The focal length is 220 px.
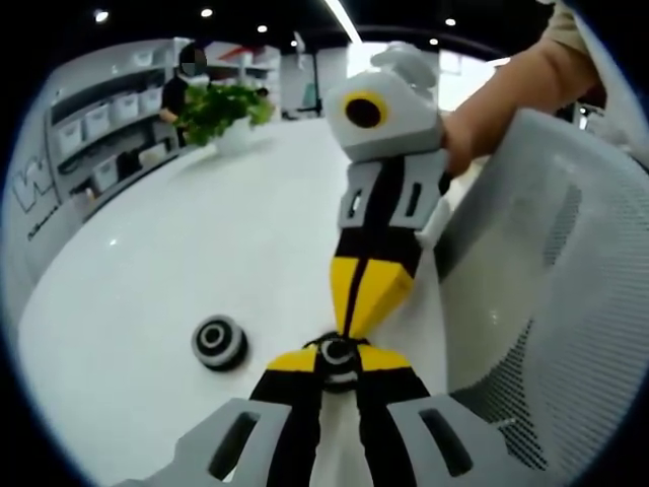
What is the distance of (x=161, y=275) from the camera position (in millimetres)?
206

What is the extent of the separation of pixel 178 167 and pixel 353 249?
0.91 m

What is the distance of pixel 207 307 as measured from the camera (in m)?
0.17

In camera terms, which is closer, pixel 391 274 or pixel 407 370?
pixel 407 370

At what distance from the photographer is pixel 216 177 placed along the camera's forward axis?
1.551 ft

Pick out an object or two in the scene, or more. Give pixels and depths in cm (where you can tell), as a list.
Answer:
- grey mesh chair [548, 285]
- small metal wheel [335, 351]: 12.6 cm

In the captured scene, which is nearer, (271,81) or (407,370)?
(407,370)

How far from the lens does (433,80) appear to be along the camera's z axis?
0.10 metres

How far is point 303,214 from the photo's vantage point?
0.949ft

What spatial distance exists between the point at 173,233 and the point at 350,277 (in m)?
0.31

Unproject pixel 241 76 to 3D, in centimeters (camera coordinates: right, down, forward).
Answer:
(-131.8, -253.1, 219.5)

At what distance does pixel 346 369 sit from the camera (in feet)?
0.38

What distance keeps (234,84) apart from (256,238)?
2.161 ft

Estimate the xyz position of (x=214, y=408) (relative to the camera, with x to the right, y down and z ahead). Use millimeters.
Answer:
(-82, 111, 103)

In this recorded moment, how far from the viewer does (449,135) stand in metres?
0.14

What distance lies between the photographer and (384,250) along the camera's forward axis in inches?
4.67

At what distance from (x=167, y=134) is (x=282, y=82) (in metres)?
2.96

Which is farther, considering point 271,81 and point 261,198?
point 271,81
